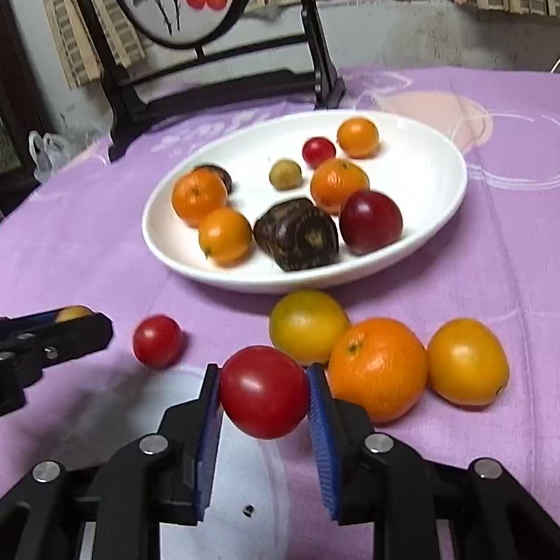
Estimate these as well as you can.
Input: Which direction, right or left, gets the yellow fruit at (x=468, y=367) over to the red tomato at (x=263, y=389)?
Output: left
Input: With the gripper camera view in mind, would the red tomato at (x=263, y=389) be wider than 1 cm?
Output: Yes.
